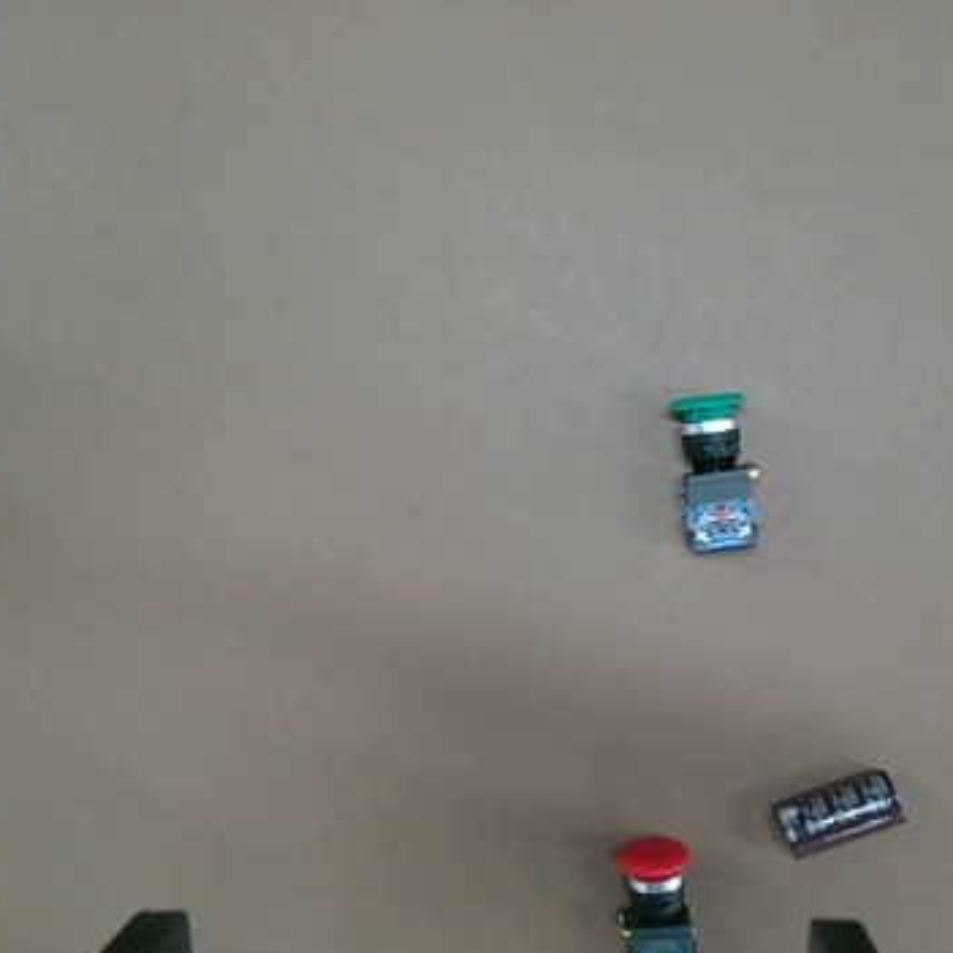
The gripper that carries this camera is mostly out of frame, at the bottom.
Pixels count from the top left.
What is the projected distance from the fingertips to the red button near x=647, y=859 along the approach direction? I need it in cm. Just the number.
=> 37.1
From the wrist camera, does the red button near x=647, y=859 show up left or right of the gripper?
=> right
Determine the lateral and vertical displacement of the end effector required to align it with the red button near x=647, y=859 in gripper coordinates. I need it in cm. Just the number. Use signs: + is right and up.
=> (5.0, -13.9)
